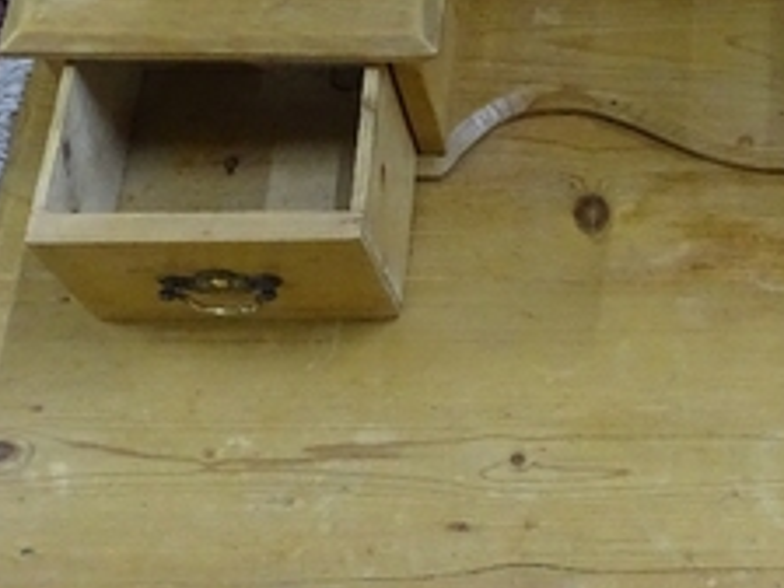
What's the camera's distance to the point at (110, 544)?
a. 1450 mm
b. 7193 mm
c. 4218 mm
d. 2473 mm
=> a
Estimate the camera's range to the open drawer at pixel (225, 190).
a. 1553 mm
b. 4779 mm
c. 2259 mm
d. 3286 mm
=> a
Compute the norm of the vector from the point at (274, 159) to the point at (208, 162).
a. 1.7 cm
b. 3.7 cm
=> b
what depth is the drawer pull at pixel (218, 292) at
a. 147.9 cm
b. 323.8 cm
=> a
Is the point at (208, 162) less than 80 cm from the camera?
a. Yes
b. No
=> b
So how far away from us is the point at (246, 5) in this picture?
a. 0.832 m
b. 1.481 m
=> b
